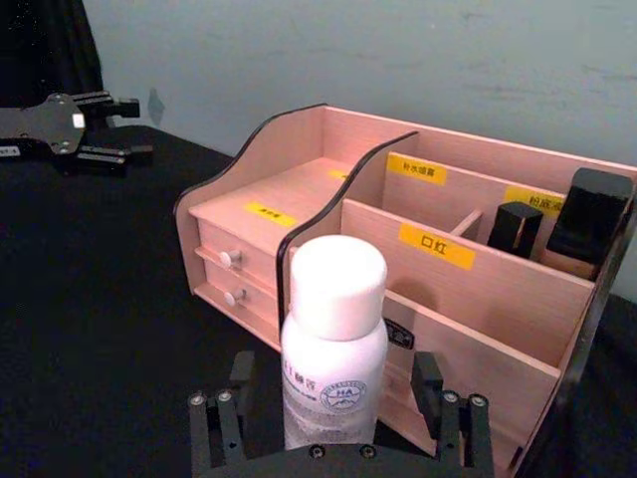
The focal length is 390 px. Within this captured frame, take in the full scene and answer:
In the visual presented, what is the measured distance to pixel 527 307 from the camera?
22.2 cm

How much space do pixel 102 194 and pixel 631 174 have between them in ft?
1.866

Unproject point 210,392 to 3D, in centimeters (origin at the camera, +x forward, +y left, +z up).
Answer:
(26.3, 7.1, -10.3)

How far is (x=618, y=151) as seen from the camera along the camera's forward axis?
1.064 feet

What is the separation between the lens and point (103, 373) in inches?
10.81

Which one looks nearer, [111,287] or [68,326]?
[68,326]

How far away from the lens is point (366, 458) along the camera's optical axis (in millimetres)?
100

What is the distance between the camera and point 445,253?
243 mm

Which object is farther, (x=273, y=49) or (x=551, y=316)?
(x=273, y=49)

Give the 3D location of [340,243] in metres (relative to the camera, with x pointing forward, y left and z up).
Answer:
(0.149, -0.009, -0.002)

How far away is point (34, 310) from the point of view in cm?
32.9

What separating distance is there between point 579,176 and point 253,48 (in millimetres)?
472

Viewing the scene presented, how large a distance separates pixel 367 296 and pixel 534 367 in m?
0.094

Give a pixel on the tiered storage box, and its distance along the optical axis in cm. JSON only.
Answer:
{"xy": [299, 189], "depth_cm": 34.9}

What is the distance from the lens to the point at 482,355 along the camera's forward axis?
0.611ft

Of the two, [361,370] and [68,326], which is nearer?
[361,370]

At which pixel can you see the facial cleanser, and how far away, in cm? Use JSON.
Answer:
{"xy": [333, 345], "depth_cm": 14.2}

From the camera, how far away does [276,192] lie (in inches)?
13.49

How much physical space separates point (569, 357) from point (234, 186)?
0.270 meters
